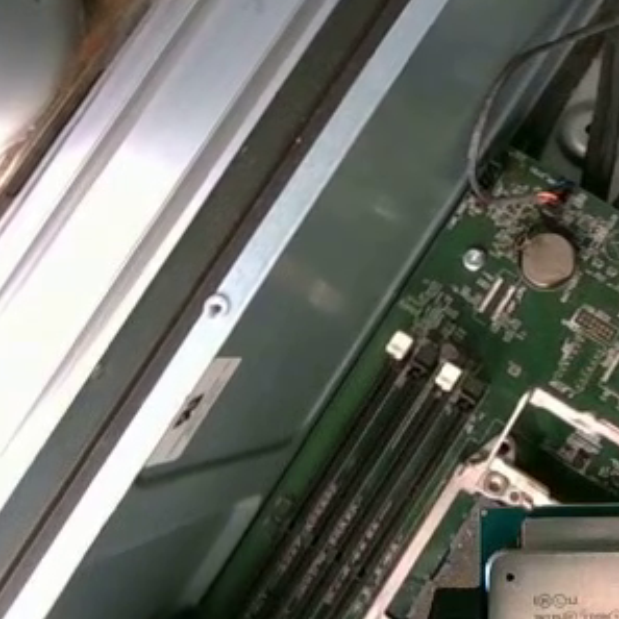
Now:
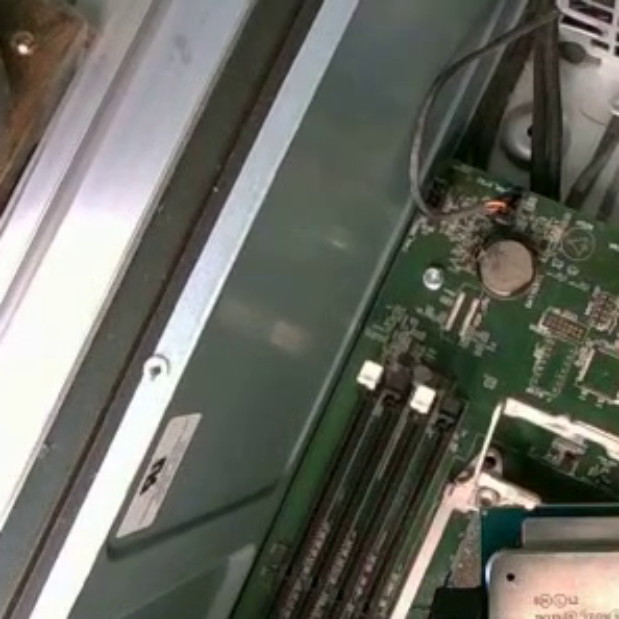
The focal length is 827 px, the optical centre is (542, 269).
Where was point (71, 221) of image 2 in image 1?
[125, 151]
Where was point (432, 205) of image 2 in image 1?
[483, 187]
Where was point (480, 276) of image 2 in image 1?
[520, 264]
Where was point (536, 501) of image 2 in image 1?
[543, 494]
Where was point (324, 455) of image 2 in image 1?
[341, 417]
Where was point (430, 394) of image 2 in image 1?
[455, 373]
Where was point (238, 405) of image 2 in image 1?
[275, 355]
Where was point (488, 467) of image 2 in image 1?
[502, 453]
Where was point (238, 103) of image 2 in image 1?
[332, 59]
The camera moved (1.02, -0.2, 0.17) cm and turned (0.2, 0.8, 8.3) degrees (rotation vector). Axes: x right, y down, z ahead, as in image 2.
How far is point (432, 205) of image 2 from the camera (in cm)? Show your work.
Same point in image 1: (483, 187)
Lens distortion: small
Without the rotation = (483, 187) rotated by (-0.2, -0.8, -8.3) degrees = (460, 200)
Disparity in x = 460 - 432 = 28 px
Pixels from centre = 460 - 542 = -82 px
Depth = (focal length * move right - pixels from centre * move ahead) / disparity = (827 * 1.02 - (-82) * 0.17) / 28 = (843.54 - (-13.94)) / 28 = 857.48 / 28 = 30.6 cm
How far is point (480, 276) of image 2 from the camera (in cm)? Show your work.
Same point in image 1: (520, 264)
Lens distortion: small
Without the rotation = (520, 264) rotated by (-0.2, -0.8, -8.3) degrees = (508, 271)
Disparity in x = 508 - 480 = 28 px
Pixels from centre = 508 - 542 = -34 px
Depth = (focal length * move right - pixels from centre * move ahead) / disparity = (827 * 1.02 - (-34) * 0.17) / 28 = (843.54 - (-5.78)) / 28 = 849.32 / 28 = 30.3 cm
